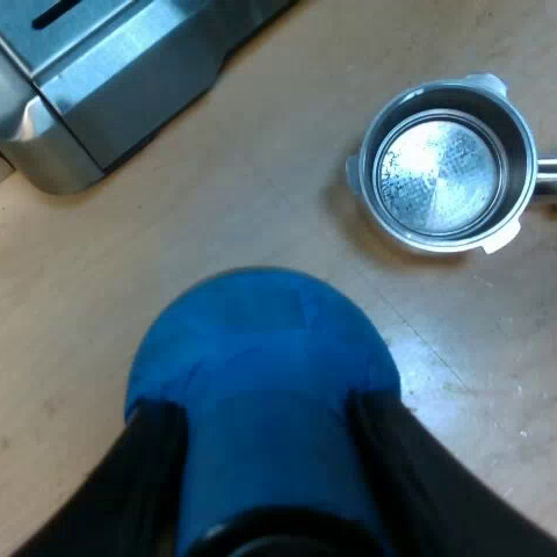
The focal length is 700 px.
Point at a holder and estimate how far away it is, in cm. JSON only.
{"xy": [443, 163], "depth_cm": 26.1}
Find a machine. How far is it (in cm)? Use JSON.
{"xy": [118, 81], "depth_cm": 24.3}
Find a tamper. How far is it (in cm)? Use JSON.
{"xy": [258, 337], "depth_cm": 11.4}
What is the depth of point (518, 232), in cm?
27.8
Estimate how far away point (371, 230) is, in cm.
28.1
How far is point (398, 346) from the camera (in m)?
0.273
